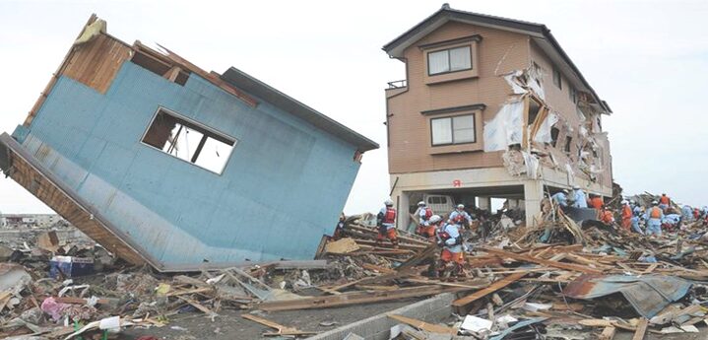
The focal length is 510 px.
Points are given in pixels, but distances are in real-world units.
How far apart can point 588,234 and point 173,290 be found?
13.5 meters

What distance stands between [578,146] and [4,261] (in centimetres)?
2778

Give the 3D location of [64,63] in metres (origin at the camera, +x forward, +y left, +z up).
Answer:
(10.16, 5.74, 2.11)

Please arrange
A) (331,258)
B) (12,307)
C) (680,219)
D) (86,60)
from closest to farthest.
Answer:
(12,307) < (86,60) < (331,258) < (680,219)

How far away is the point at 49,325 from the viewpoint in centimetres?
677

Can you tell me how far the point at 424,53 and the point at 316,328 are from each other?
708 inches

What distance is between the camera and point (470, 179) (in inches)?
863

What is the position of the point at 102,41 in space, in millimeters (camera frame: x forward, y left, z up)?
(10344, 5063, 2581)

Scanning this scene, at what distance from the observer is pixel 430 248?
36.4 feet

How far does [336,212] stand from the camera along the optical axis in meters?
12.6

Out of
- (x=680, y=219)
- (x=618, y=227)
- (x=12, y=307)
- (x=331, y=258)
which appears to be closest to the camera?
(x=12, y=307)

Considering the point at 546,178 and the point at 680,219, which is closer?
the point at 546,178

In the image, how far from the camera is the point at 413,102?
77.3ft

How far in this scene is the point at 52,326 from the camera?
669cm

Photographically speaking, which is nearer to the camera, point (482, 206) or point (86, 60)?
point (86, 60)

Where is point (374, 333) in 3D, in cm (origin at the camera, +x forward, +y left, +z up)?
(712, -29, -227)

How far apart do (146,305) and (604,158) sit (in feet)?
113

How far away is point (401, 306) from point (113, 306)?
447 cm

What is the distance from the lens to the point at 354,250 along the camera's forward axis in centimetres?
1292

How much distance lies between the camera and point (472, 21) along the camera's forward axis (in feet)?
72.2

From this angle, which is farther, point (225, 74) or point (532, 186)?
point (532, 186)

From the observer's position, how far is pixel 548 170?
74.0 ft

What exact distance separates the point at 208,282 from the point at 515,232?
1323cm
